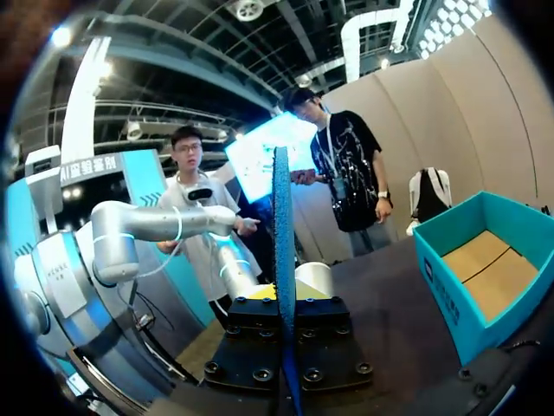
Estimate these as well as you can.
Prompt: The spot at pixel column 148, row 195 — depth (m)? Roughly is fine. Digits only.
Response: 2.0

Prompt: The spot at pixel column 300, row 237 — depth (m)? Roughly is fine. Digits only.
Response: 2.2

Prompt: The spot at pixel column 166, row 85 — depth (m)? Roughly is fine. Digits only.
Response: 2.6

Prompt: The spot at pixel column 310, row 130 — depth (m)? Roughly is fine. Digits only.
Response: 1.5

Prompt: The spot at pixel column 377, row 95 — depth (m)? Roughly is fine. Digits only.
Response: 1.4

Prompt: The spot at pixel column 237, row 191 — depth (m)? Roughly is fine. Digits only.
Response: 2.0

